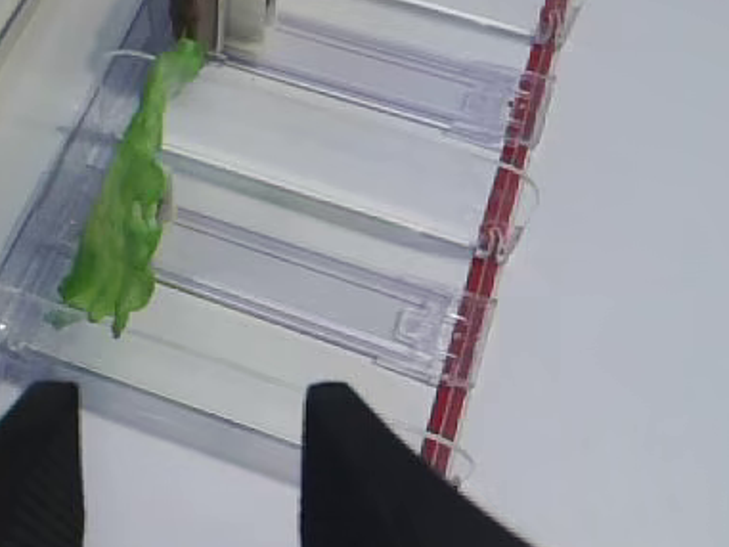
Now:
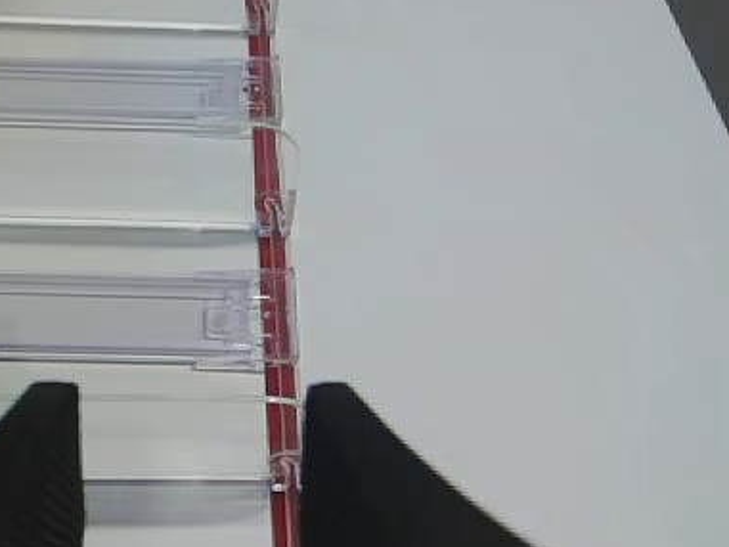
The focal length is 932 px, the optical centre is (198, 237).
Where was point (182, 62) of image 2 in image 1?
[458, 56]
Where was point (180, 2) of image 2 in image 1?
out of view
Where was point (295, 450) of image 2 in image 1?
[442, 468]
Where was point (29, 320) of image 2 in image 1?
[245, 273]
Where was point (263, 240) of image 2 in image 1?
[477, 260]
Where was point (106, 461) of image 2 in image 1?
[274, 420]
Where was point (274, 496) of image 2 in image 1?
hidden
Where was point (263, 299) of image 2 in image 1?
[458, 319]
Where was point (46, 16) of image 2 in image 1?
out of view
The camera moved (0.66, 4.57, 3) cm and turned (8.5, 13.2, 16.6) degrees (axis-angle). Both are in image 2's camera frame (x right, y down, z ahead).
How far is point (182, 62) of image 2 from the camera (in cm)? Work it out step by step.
Match in image 1: (458, 56)
Lens distortion: small
With the camera's turn undone = (458, 56) rotated by (-8.5, -13.2, -16.6) degrees = (197, 166)
Shift in y = 166 − 62 = 104 px
Pixels from centre = 166 − 237 = -71 px
Depth = (focal length × move down − pixels from centre × move ahead) / shift = (932 × 4.57 − (-71) × 3) / 104 = (4259.24 − (-213)) / 104 = 4472.24 / 104 = 43.0 cm
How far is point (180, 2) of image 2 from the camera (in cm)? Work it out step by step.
Match in image 1: out of view, so can't triangulate
Depth ≈ 44.9 cm
